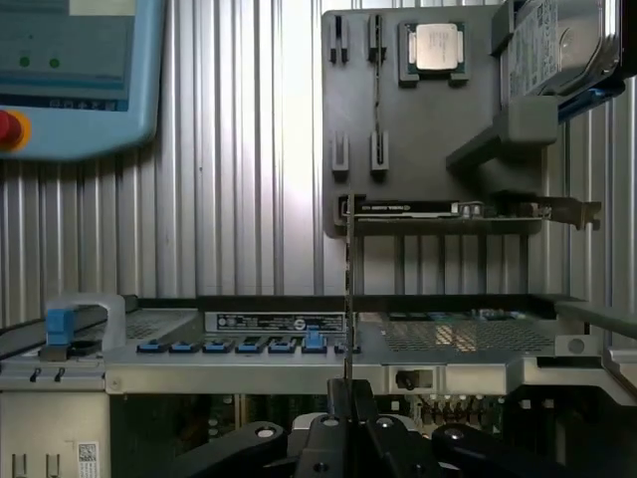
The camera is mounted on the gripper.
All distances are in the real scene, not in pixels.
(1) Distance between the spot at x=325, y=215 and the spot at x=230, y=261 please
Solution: about 4.1 inches
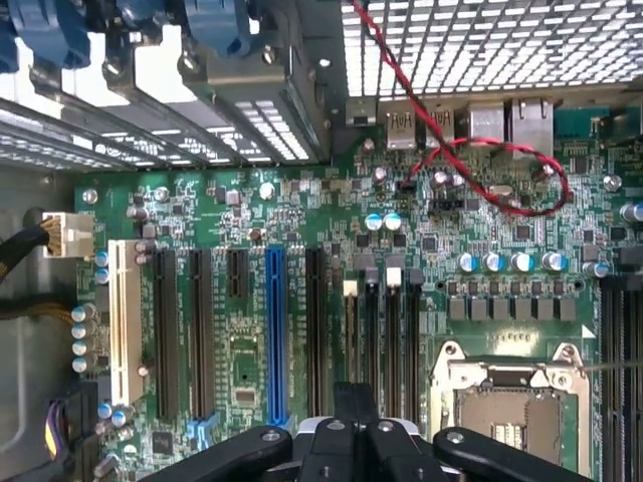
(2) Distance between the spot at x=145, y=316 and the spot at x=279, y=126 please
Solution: about 5.5 inches
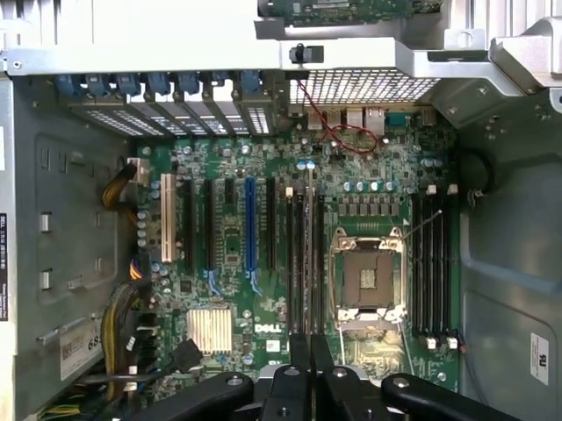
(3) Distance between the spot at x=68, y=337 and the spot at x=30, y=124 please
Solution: about 6.0 inches
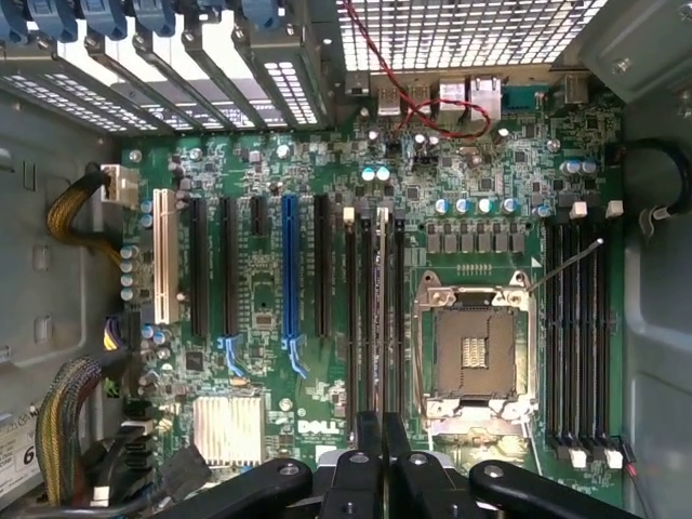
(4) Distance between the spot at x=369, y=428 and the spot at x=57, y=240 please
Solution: about 8.2 inches
